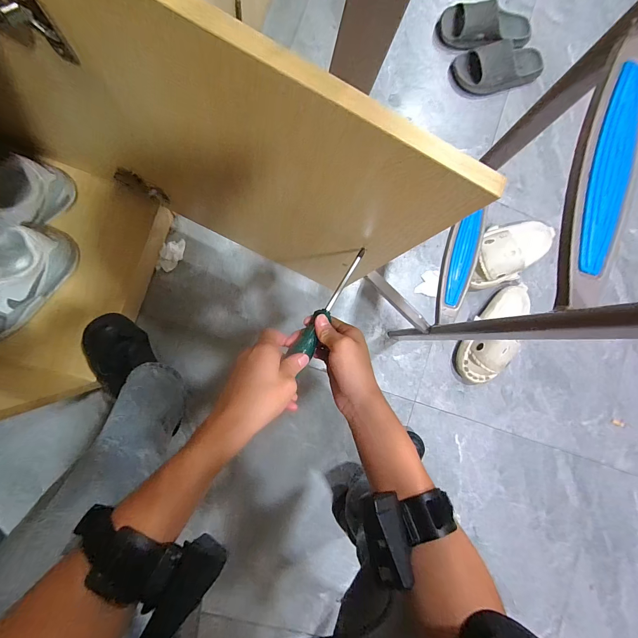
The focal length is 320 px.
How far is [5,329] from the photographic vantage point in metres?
0.56

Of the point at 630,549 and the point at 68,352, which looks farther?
the point at 630,549

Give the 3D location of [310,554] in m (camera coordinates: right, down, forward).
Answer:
(-0.020, 0.557, 0.756)

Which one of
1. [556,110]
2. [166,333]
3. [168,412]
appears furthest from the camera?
[166,333]

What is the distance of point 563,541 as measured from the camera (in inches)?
32.98

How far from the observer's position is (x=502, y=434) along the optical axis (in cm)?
83.7

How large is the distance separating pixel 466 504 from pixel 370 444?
0.71 meters

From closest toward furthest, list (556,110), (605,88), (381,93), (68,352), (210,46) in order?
(210,46) → (605,88) → (556,110) → (68,352) → (381,93)

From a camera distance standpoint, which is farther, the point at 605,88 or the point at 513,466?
the point at 513,466

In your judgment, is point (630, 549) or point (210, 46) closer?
point (210, 46)

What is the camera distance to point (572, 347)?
2.880ft

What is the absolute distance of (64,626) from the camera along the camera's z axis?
0.659 ft

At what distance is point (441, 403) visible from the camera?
82.2 centimetres

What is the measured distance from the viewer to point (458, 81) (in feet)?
2.80

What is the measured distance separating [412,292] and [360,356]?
529 mm

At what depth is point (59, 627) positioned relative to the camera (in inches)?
7.85

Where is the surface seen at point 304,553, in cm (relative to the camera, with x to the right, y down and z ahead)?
(-3.4, 55.5, 75.7)

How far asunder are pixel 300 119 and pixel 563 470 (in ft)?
3.47

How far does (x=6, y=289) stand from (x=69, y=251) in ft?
0.36

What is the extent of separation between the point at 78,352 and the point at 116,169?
34.2 cm

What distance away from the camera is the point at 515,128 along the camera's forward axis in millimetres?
479

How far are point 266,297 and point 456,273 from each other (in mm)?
419

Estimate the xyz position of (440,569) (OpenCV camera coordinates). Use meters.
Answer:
(0.105, 0.215, 0.274)
